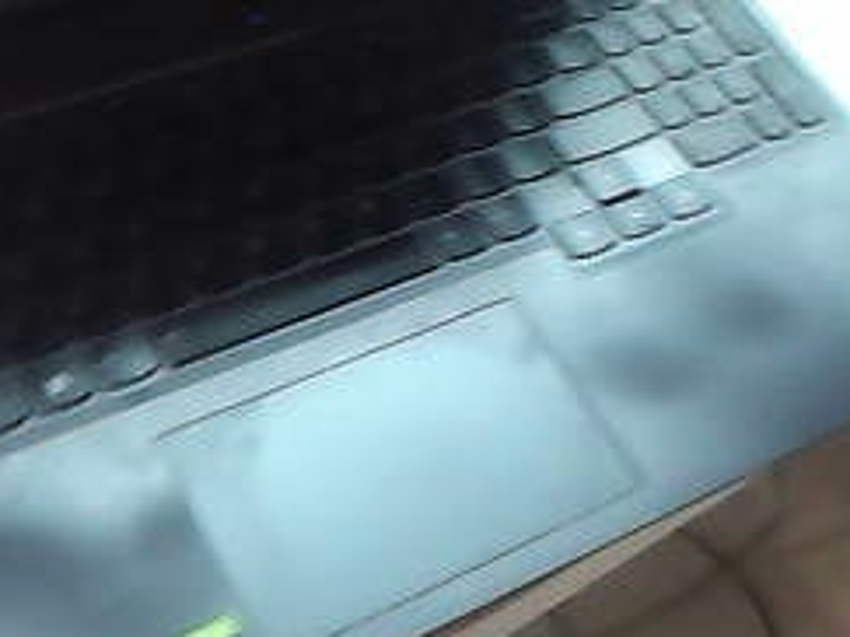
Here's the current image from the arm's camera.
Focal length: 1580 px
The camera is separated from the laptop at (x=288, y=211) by 50 cm.
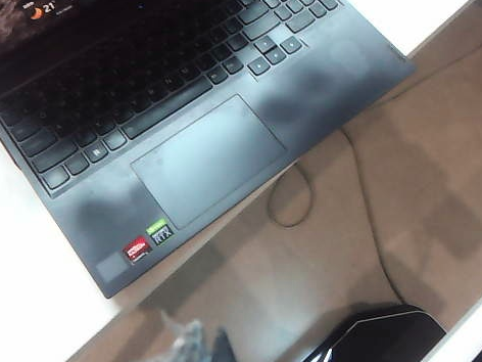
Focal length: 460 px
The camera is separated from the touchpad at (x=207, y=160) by 42 cm.
